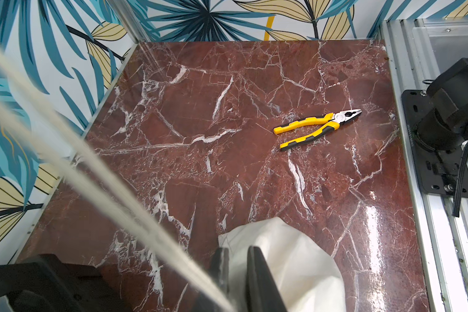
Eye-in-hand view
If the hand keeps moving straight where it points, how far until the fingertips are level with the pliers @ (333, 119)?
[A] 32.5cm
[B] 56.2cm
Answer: [A] 32.5cm
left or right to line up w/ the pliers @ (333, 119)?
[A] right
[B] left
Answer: [A] right
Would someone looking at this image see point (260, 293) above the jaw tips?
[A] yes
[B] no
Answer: [B] no
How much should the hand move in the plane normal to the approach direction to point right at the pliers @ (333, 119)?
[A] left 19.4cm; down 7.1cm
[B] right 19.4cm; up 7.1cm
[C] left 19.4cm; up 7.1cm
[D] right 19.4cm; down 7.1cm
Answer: [D] right 19.4cm; down 7.1cm
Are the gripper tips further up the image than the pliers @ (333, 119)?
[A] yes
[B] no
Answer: [B] no
